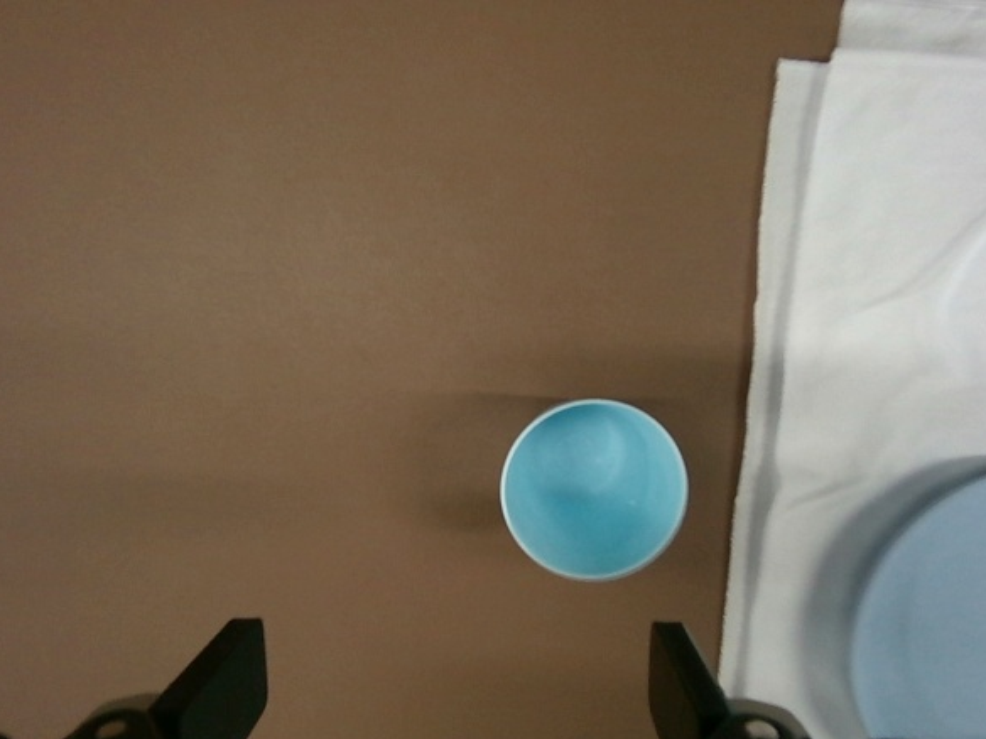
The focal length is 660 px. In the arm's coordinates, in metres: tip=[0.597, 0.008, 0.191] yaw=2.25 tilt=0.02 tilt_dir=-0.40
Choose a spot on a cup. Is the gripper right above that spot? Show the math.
Cup: at (596, 476)
Going straight down, the gripper lands at: (485, 495)
Gap right in the image ≈ 0.059 m
Gap up in the image ≈ 0.009 m
Image right, in the arm's axes = (cos(yaw), sin(yaw)) = (cos(2.25), sin(2.25)) = (-0.628, 0.778)
Image up, in the arm's axes = (-sin(yaw), cos(yaw)) = (-0.778, -0.628)
Move = gap right × image right + gap up × image up = 0.059 × (-0.628, 0.778) + 0.009 × (-0.778, -0.628) = (-0.044, 0.040) m
Target = tip + move = (0.597, 0.008) + (-0.044, 0.040) = (0.553, 0.048) m
Length of the move = √((-0.044)² + 0.040²) = 0.059 m
Lined up (within 0.02 m)? 0.059 ≥ 0.02, so no
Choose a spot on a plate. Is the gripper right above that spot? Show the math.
Plate: at (941, 650)
Going straight down, the gripper lands at: (485, 495)
Gap right in the image ≈ 0.244 m
Gap up in the image ≈ -0.091 m
Image right, in the arm's axes = (cos(yaw), sin(yaw)) = (cos(2.25), sin(2.25)) = (-0.628, 0.778)
Image up, in the arm's axes = (-sin(yaw), cos(yaw)) = (-0.778, -0.628)
Move = gap right × image right + gap up × image up = 0.244 × (-0.628, 0.778) + (-0.091) × (-0.778, -0.628) = (-0.082, 0.247) m
Target = tip + move = (0.597, 0.008) + (-0.082, 0.247) = (0.515, 0.255) m
Length of the move = √((-0.082)² + 0.247²) = 0.260 m
Lined up (within 0.02 m)? 0.260 ≥ 0.02, so no
